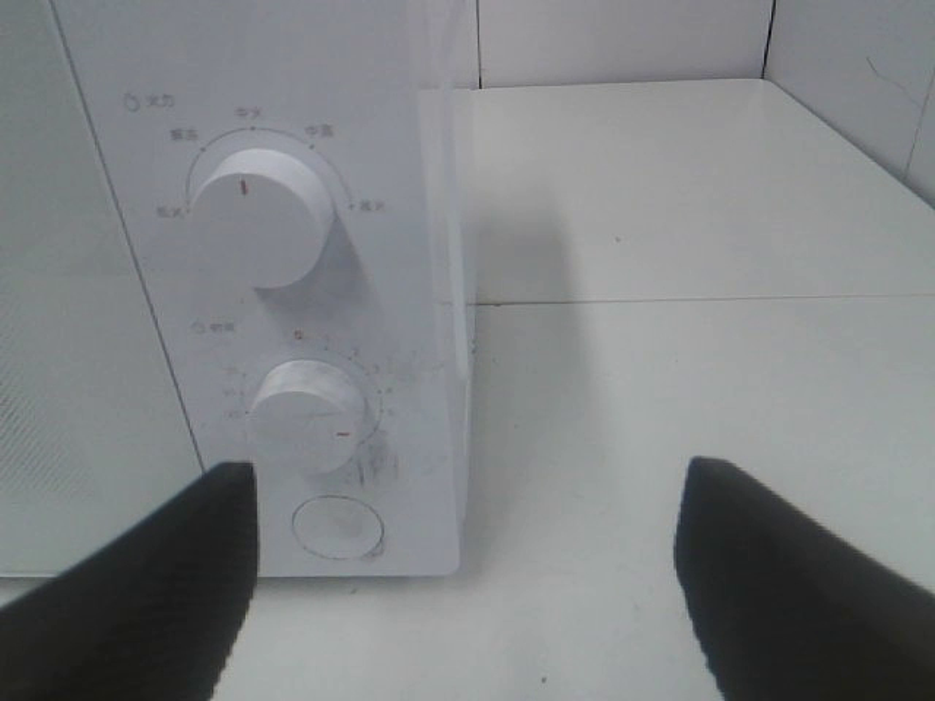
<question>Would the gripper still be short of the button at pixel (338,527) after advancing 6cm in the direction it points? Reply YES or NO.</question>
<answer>YES</answer>
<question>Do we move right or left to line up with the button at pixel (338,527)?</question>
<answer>left</answer>
